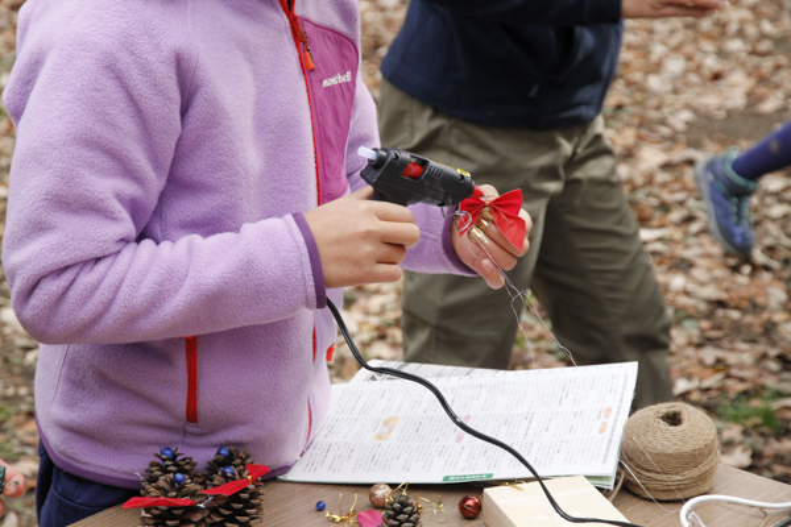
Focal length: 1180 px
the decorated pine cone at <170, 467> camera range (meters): 1.11
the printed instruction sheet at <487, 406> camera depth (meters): 1.33
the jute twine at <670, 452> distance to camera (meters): 1.18
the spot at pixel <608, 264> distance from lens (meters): 1.92
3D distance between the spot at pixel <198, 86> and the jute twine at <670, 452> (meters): 0.59
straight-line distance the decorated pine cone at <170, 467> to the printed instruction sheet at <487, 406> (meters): 0.39
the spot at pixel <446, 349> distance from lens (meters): 1.89
